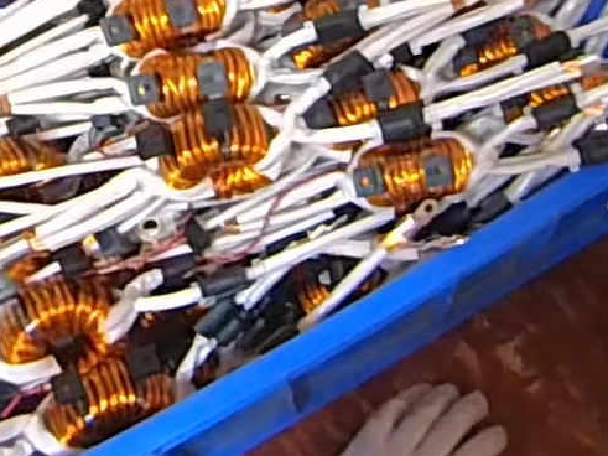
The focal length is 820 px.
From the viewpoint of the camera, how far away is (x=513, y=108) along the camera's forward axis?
1.889ft

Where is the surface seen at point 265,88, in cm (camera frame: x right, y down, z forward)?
(-2.6, -10.2, 59.5)

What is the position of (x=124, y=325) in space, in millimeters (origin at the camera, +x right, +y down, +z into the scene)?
(-118, 64, 586)

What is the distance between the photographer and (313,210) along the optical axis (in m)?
0.604

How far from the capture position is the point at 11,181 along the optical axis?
597 mm

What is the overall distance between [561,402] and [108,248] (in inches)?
15.59

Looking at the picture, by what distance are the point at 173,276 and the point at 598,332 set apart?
1.231ft

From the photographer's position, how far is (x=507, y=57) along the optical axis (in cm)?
58.6

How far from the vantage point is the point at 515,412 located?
2.260 feet

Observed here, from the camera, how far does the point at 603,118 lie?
1.884ft

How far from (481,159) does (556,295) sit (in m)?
0.232

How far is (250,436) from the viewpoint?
69.1 centimetres

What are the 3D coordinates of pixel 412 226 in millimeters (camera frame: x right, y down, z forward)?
(76, -2, 558)

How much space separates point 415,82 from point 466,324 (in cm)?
24.6

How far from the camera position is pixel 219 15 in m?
0.595

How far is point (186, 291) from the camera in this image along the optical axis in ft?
1.965
